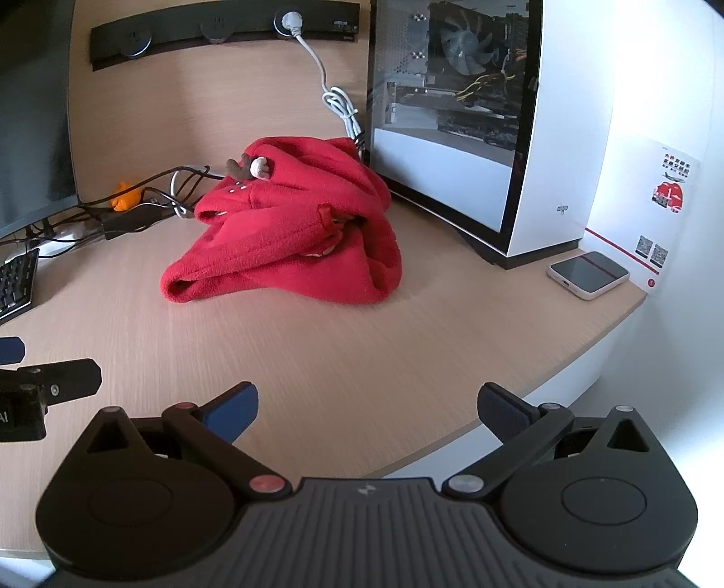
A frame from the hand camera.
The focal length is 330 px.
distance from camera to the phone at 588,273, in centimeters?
34.7cm
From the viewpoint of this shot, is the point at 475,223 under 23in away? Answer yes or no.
yes
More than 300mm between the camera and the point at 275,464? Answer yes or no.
no
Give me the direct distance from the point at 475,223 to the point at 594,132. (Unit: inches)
8.1in
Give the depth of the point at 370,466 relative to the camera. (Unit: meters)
0.174m
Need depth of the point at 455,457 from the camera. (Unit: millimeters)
208mm
